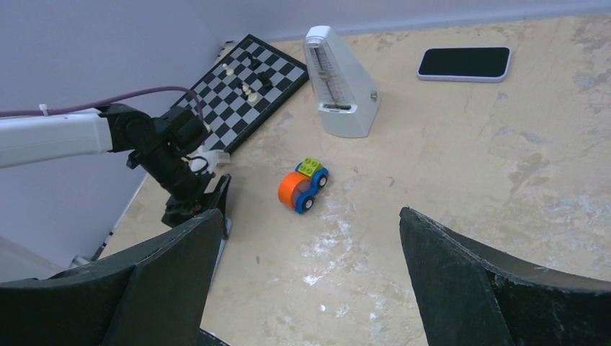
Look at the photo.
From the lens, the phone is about 577 mm away.
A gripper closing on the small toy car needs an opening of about 62 mm.
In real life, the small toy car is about 94 mm long.
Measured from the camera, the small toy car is 544 mm away.
